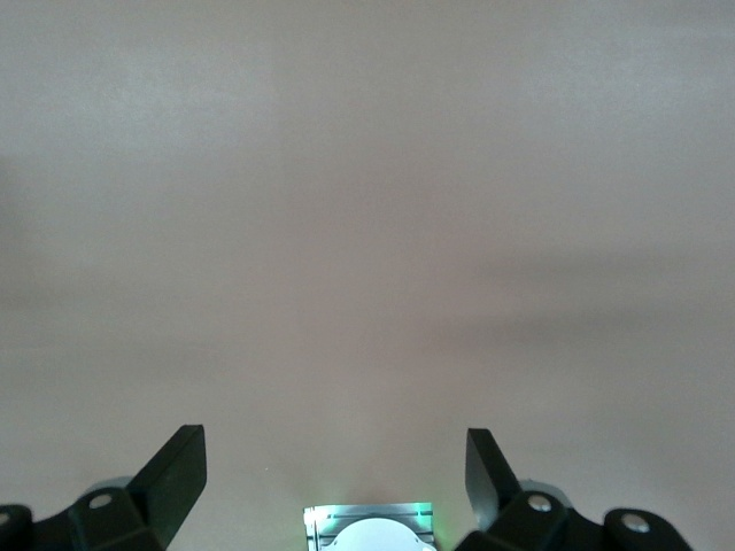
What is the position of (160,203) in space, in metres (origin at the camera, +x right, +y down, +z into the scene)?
(-0.258, -0.090, 0.542)

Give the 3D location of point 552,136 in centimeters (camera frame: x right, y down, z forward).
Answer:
(21.7, -16.8, 52.7)

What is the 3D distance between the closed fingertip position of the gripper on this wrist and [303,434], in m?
0.497

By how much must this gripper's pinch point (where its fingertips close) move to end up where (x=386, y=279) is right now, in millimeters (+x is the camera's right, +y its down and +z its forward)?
(31, -57, 405)

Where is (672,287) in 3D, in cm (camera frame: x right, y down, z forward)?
(39.5, 1.3, 57.5)

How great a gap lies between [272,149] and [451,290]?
0.282 m

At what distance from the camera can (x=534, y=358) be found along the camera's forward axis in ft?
1.968

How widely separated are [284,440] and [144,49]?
52.3 centimetres

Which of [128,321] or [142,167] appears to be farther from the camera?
[128,321]

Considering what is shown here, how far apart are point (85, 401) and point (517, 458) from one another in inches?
24.17

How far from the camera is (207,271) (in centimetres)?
56.4

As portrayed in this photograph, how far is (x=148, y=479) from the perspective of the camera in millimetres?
116

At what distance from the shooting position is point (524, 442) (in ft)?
2.075

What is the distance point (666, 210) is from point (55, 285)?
30.76 inches

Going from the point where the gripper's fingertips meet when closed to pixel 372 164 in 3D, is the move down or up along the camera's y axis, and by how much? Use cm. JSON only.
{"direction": "up", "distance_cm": 19.5}

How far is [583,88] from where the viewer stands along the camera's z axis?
51.4 centimetres

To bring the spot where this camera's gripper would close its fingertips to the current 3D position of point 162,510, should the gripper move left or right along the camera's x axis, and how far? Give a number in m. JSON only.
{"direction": "left", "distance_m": 0.045}

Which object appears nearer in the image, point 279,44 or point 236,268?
point 279,44

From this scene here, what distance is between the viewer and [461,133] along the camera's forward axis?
0.525 metres

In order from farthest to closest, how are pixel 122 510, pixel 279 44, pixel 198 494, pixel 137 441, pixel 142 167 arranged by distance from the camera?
pixel 137 441 → pixel 142 167 → pixel 279 44 → pixel 198 494 → pixel 122 510

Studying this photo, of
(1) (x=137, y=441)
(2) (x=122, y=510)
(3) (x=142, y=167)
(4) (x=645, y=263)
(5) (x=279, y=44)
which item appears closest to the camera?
(2) (x=122, y=510)

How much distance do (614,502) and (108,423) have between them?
747 millimetres

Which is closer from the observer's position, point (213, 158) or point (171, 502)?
point (171, 502)

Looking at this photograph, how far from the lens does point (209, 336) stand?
1.925 ft

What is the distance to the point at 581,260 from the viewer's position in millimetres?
565

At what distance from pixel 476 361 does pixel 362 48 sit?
0.414 meters

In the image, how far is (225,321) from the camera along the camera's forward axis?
22.90 inches
